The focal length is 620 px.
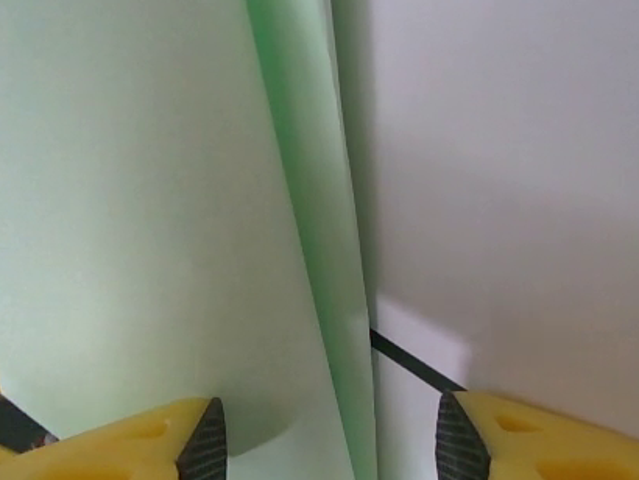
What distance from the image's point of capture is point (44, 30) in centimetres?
8.3

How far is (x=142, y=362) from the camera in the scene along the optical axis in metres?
0.10

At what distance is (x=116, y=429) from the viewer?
79mm

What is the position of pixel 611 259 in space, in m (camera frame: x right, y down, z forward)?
(0.032, 0.002, 0.068)

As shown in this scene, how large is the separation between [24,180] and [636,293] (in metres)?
0.09

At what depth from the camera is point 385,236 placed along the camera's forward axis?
0.10 meters

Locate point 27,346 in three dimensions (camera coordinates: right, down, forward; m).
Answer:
(-0.050, 0.018, 0.107)

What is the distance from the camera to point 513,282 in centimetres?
8.1

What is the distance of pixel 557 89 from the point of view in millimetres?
65

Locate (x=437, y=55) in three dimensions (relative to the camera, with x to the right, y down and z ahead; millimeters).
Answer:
(15, -23, 76)

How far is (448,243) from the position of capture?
0.09 m

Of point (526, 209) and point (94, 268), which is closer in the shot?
point (526, 209)

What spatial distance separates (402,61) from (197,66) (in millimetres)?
28

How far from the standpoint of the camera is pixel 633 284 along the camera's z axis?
0.07 meters

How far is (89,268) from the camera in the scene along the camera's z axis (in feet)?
0.32

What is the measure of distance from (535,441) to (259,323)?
0.139 ft

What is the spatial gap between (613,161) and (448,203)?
0.03 metres

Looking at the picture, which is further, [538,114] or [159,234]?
[159,234]

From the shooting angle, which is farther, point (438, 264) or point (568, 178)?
point (438, 264)
